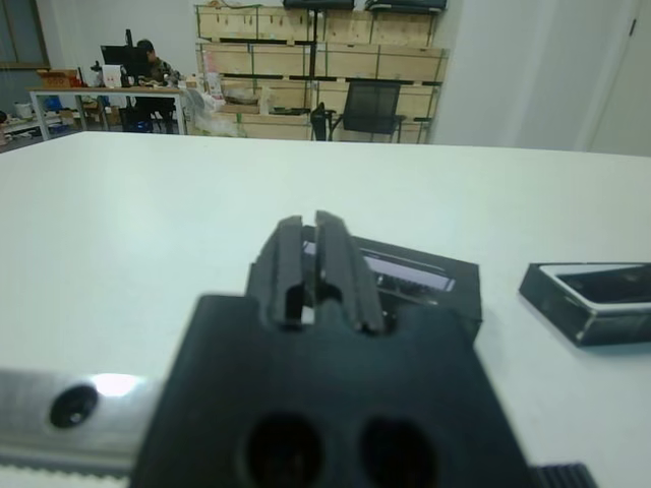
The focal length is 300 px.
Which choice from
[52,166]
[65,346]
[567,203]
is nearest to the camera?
[65,346]

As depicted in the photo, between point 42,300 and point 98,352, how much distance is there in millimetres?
68

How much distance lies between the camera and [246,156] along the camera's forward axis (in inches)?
20.47

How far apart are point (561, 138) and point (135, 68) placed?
3.778 meters

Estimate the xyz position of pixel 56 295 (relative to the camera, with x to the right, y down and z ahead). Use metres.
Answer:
(-0.155, 0.030, 0.181)

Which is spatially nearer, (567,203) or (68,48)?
(567,203)

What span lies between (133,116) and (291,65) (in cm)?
158.8

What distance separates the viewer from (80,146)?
0.537 m

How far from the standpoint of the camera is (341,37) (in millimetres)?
2708

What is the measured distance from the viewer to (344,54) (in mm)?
2656

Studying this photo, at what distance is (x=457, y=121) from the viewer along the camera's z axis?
2.616 metres

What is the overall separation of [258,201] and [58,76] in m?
3.515

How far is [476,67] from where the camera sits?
7.929 ft

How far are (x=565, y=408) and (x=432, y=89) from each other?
10.193 feet

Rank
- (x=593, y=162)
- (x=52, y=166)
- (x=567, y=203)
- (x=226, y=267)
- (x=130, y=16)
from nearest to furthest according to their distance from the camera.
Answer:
(x=226, y=267), (x=567, y=203), (x=52, y=166), (x=593, y=162), (x=130, y=16)

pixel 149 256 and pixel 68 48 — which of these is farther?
pixel 68 48

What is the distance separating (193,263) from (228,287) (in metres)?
0.041

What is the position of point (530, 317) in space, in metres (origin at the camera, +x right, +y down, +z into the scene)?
(0.131, 0.043, 0.177)

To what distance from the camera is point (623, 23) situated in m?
2.036

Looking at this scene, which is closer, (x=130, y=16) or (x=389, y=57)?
(x=389, y=57)

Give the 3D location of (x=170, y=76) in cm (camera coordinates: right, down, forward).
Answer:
(-132.4, -159.9, 281.7)

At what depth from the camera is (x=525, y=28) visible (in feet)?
7.310

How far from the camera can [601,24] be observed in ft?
6.828
